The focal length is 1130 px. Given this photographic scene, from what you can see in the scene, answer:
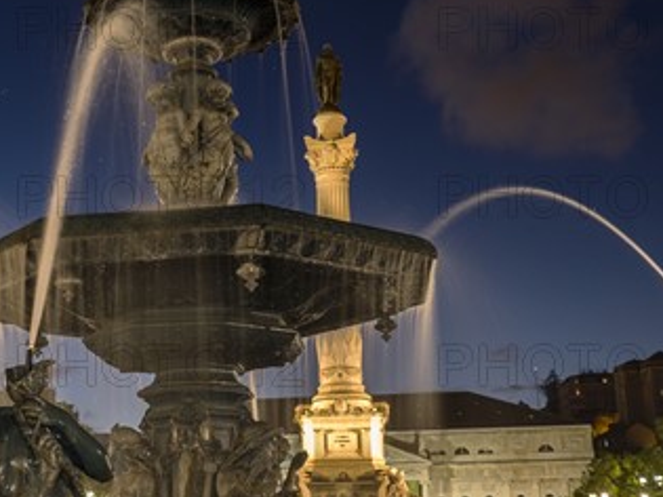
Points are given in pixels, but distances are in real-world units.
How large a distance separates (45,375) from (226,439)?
3819mm

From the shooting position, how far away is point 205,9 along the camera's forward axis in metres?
11.2

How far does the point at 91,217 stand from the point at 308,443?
27360 mm

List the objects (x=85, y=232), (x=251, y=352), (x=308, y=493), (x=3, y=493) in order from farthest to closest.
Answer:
(x=308, y=493)
(x=251, y=352)
(x=85, y=232)
(x=3, y=493)

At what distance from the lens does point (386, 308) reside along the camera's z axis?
10.8 metres

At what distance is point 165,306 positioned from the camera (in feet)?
32.3

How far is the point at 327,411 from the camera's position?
115 feet

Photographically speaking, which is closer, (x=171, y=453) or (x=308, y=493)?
(x=171, y=453)

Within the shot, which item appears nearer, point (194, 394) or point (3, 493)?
point (3, 493)

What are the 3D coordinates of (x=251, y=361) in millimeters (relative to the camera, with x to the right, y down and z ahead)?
(-742, 1042, 10439)

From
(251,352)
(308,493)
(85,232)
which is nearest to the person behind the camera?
(85,232)

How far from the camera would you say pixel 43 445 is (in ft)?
18.8

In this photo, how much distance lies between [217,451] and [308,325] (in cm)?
195

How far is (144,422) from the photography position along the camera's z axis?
988cm

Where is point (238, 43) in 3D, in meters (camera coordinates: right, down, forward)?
(-0.97, -2.15, 11.83)

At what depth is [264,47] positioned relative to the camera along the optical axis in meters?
12.4

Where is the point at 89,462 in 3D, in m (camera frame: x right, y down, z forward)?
(-1.26, 1.12, 5.80)

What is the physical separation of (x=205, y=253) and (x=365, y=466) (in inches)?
1043

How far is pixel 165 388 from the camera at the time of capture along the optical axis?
9959 mm

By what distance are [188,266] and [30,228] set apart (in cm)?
131

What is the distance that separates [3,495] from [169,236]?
137 inches

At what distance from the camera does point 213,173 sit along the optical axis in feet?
36.6

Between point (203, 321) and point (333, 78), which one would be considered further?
point (333, 78)
